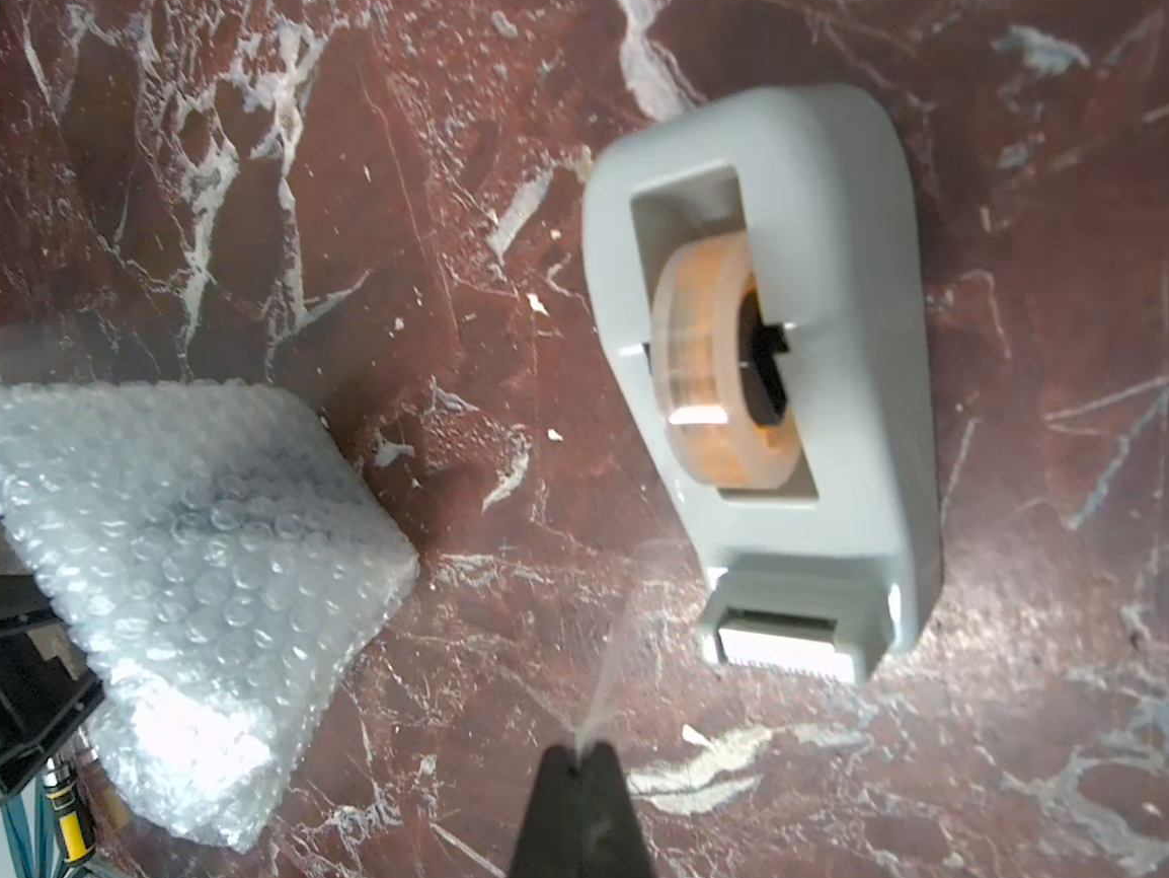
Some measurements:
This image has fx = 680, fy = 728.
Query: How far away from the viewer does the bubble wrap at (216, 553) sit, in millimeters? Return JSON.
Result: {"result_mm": 211}
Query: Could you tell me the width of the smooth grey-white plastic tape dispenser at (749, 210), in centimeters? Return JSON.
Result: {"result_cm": 6.6}
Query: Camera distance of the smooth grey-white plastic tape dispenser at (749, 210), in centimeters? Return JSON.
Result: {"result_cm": 12.8}
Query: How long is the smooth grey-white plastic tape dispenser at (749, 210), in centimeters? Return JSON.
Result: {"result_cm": 11.3}
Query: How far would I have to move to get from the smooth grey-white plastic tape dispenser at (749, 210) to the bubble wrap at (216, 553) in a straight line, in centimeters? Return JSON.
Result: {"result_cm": 18.3}
